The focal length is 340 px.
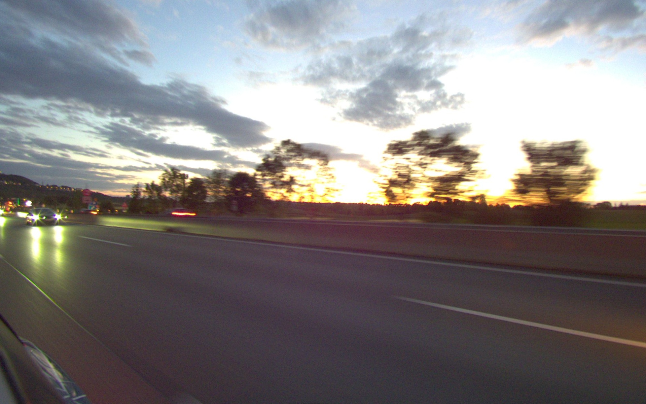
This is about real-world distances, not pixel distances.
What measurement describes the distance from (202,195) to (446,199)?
43.5 m

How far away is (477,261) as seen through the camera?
8.51m

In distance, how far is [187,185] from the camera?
228 ft

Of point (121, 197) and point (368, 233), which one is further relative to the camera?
point (121, 197)

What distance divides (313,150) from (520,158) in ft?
76.6

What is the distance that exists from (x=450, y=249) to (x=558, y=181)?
22.0 metres

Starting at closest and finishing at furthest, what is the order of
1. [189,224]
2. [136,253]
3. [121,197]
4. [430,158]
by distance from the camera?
[136,253] → [189,224] → [430,158] → [121,197]

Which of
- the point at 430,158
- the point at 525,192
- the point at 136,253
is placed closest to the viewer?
the point at 136,253

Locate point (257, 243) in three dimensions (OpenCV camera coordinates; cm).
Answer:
(-242, 165, 1341)

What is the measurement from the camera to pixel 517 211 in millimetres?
27860

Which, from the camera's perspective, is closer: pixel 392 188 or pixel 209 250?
pixel 209 250

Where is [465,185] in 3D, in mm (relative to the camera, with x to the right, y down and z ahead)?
(13469, -1385, 30598)

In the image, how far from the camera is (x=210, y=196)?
192ft

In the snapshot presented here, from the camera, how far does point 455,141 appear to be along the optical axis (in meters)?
33.0

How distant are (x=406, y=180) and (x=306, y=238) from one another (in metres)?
22.8

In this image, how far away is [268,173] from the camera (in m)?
47.0

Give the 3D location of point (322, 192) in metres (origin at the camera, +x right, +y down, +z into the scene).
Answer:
(0.49, -0.97, 40.68)

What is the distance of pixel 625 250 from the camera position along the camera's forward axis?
682cm

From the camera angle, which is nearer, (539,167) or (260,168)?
(539,167)

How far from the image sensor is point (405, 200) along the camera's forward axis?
114 ft

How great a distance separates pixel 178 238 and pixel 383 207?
25128mm

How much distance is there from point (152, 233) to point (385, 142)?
83.2 ft

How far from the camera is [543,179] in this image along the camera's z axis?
2693 centimetres
